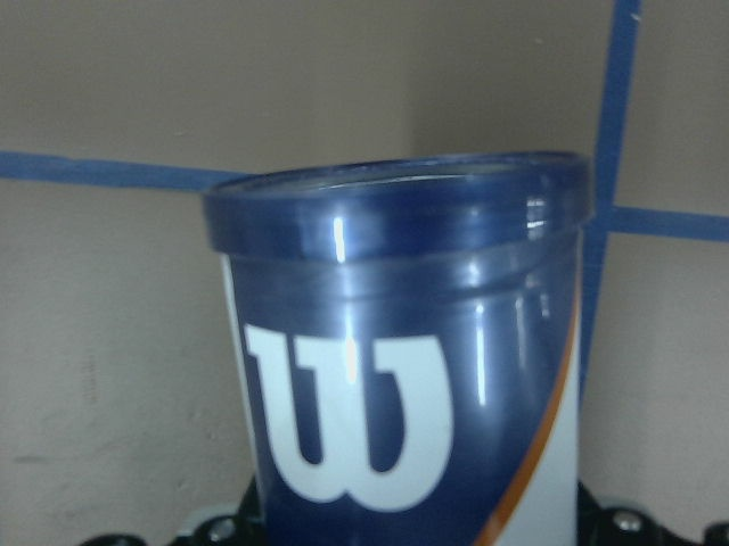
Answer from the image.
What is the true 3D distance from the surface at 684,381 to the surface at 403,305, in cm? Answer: The distance is about 17.0 cm.
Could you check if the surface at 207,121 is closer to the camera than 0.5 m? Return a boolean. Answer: true
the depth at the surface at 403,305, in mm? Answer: I'd say 107 mm.
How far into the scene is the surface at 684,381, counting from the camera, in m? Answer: The surface at 684,381 sits about 0.217 m away.
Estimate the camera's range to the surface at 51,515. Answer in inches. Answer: Maybe 8.6 in.
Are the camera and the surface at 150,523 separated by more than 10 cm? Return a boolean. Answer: true
